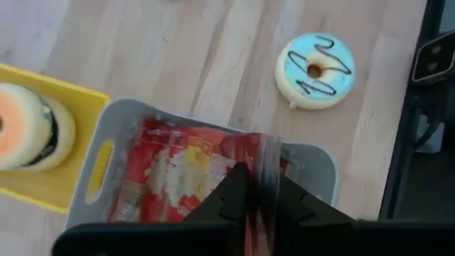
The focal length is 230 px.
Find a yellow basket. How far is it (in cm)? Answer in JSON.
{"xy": [38, 189], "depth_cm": 23.1}
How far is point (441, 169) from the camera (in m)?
0.244
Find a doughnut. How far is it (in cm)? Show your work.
Position in the image: (315, 67)
Opposite edges: (275, 71), (354, 71)
Size in pixels = 354 - 275 = 79 px
Real size ≈ 7.8 cm
Depth = focal length · real size / size in pixels = 230 · 7.8 / 79 = 22.7 cm
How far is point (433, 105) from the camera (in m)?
0.237
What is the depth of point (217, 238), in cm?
3.5
